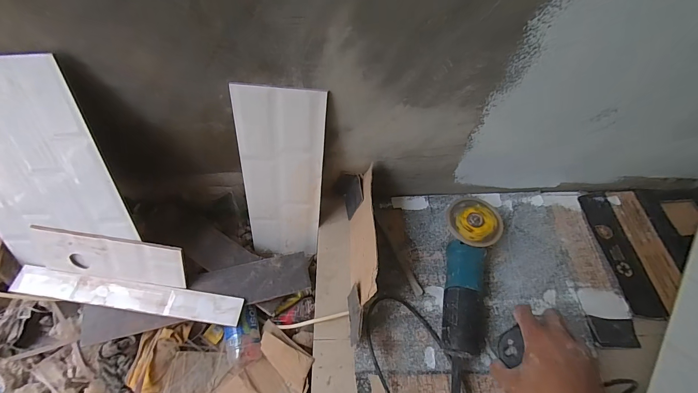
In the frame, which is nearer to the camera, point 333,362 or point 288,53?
point 288,53

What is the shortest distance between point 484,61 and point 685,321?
551mm

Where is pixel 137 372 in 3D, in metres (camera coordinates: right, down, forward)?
(-0.362, 0.300, 0.548)

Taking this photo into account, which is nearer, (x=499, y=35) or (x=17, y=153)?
(x=499, y=35)

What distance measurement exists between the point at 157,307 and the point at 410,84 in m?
0.568

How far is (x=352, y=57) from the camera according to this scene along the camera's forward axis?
0.423m

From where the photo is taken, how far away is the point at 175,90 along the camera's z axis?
1.544ft

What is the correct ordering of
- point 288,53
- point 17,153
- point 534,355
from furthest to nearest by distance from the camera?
point 17,153, point 288,53, point 534,355

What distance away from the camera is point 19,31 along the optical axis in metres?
0.397

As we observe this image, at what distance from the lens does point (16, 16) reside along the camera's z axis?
381 mm

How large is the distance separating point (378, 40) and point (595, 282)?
57.6 cm

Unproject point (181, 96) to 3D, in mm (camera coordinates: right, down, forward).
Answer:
(-250, -150, 480)

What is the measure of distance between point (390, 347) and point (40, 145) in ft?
2.069

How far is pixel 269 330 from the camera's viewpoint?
604mm

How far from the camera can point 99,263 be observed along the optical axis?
22.75 inches

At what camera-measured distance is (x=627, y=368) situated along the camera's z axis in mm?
523

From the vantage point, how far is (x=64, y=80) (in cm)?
42.5

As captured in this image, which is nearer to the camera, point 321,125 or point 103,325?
point 321,125

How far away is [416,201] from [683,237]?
0.505 metres

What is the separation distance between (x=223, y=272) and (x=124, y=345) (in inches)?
7.60

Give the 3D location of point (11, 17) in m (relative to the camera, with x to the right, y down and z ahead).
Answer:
(-0.403, -0.213, 0.383)

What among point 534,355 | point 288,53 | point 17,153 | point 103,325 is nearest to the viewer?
point 534,355

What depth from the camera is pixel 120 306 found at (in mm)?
567
